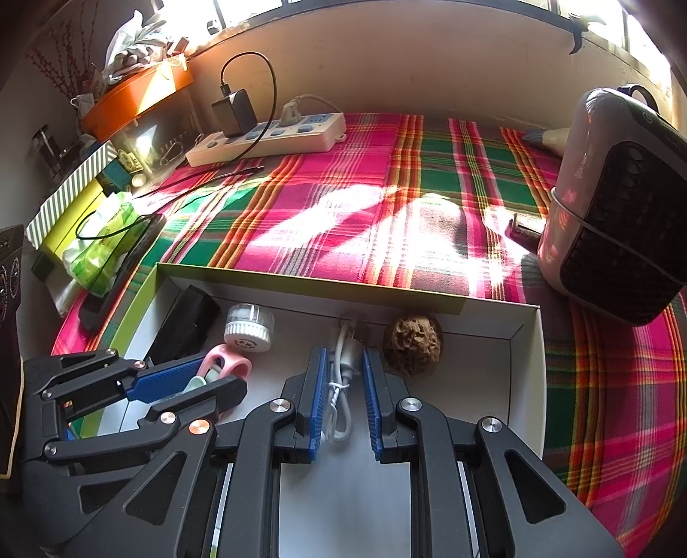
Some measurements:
Question: What's the distance from my viewpoint to the spot at pixel (x=375, y=380)? Give it in inches.
Answer: About 4 inches.

Question: Judging from the image, how far is the spot at pixel (x=433, y=200) from the spot at pixel (x=551, y=213)? Give it in inches.
Answer: About 4 inches.

Question: Please report the distance between the lens and the spot at pixel (x=551, y=233). Give it in inches.
Answer: About 5 inches.

Question: Is the spot at pixel (x=433, y=200) in front of the spot at pixel (x=551, y=213), as seen from the camera?
Answer: No.

